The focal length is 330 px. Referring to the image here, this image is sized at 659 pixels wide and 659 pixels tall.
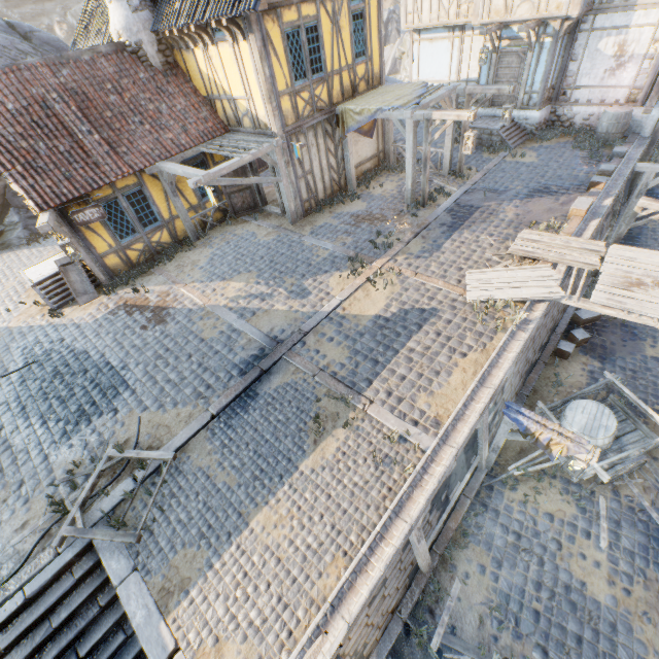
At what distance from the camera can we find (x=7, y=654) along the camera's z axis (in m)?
5.02

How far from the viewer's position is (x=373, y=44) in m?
11.9

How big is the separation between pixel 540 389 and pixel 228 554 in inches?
368

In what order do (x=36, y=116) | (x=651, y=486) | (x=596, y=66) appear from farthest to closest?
(x=596, y=66) → (x=36, y=116) → (x=651, y=486)

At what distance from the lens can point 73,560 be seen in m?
5.55

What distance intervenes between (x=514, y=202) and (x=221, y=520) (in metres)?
12.4

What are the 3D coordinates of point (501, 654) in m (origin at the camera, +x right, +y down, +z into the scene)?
(3.27, 6.16, 6.25)

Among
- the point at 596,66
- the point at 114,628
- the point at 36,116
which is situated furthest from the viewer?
the point at 596,66

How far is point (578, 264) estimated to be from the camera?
8180 millimetres

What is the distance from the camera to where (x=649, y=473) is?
26.0 ft

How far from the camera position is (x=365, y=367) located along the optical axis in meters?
7.33

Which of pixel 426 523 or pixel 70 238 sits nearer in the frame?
pixel 426 523

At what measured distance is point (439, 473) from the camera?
548cm

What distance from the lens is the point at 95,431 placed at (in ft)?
23.7

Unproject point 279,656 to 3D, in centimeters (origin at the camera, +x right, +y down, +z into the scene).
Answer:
(-65, 428, 431)

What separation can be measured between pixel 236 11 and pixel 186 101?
4.27 metres

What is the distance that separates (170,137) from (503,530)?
1480cm

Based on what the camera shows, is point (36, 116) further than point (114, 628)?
Yes

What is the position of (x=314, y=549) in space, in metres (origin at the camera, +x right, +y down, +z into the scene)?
(-0.23, 3.40, 5.09)

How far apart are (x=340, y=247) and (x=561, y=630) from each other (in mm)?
10467

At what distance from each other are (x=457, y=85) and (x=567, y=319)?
8.79 m

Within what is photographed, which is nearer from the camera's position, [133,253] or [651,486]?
[651,486]

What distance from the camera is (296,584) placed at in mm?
4820
